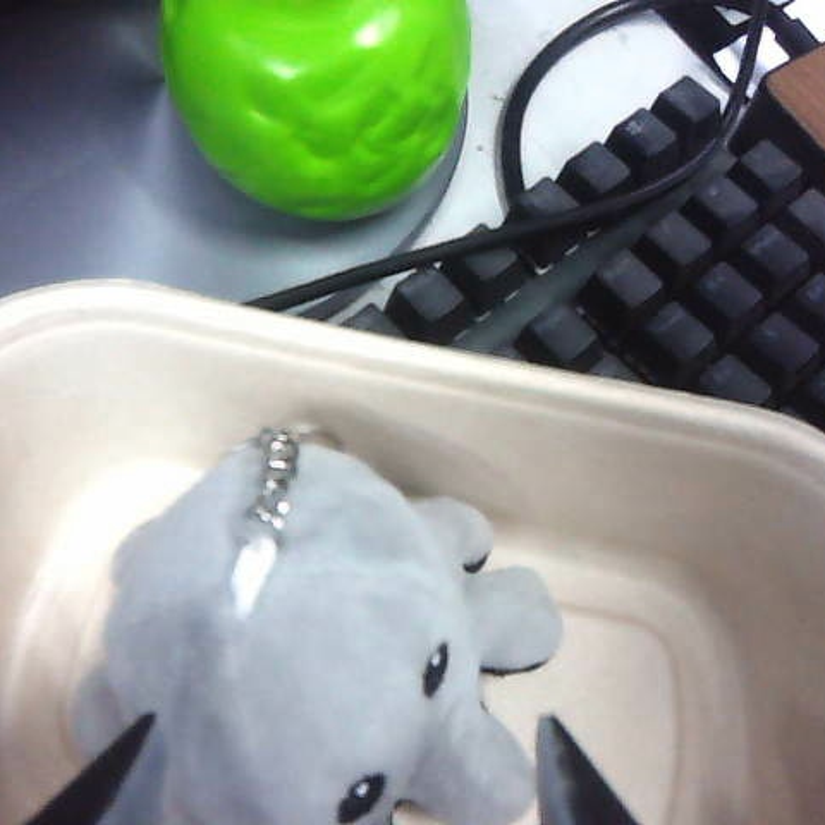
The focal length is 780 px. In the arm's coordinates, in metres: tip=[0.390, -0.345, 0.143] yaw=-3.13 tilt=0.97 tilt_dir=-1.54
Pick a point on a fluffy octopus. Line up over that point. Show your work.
Fluffy octopus: pixel (308, 636)
Going straight down, the gripper lands at: (360, 737)
Offset right in the picture ≈ -0.007 m
Offset up in the picture ≈ 0.012 m
Picture right, in the arm's axes = (cos(yaw), sin(yaw)) = (cos(-3.13), sin(-3.13)) = (-1.000, -0.012)
Picture up, in the arm's axes = (-sin(yaw), cos(yaw)) = (0.012, -1.000)
Move = offset right × picture right + offset up × picture up = -0.007 × (-1.000, -0.012) + 0.012 × (0.012, -1.000) = (0.007, -0.012) m
Goal = tip + move = (0.390, -0.345) + (0.007, -0.012) = (0.397, -0.357) m
Distance to move = √(0.007² + (-0.012)²) = 0.014 m
Lined up already (within 0.02 m)? 0.014 < 0.02, so yes
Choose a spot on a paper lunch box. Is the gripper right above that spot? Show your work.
Paper lunch box: pixel (547, 377)
Going straight down, the gripper lands at: (360, 737)
Offset right in the picture ≈ 0.030 m
Offset up in the picture ≈ 0.060 m
Picture right, in the arm's axes = (cos(yaw), sin(yaw)) = (cos(-3.13), sin(-3.13)) = (-1.000, -0.012)
Picture up, in the arm's axes = (-sin(yaw), cos(yaw)) = (0.012, -1.000)
Move = offset right × picture right + offset up × picture up = 0.030 × (-1.000, -0.012) + 0.060 × (0.012, -1.000) = (-0.029, -0.060) m
Goal = tip + move = (0.390, -0.345) + (-0.029, -0.060) = (0.361, -0.405) m
Distance to move = √((-0.029)² + (-0.060)²) = 0.067 m
Lined up (within 0.02 m)? 0.067 ≥ 0.02, so no
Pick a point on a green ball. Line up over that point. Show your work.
Green ball: pixel (317, 95)
Going straight down, the gripper lands at: (360, 737)
Offset right in the picture ≈ -0.019 m
Offset up in the picture ≈ 0.138 m
Picture right, in the arm's axes = (cos(yaw), sin(yaw)) = (cos(-3.13), sin(-3.13)) = (-1.000, -0.012)
Picture up, in the arm's axes = (-sin(yaw), cos(yaw)) = (0.012, -1.000)
Move = offset right × picture right + offset up × picture up = -0.019 × (-1.000, -0.012) + 0.138 × (0.012, -1.000) = (0.021, -0.138) m
Goal = tip + move = (0.390, -0.345) + (0.021, -0.138) = (0.411, -0.483) m
Distance to move = √(0.021² + (-0.138)²) = 0.140 m
Lined up already (within 0.02 m)? 0.140 ≥ 0.02, so no
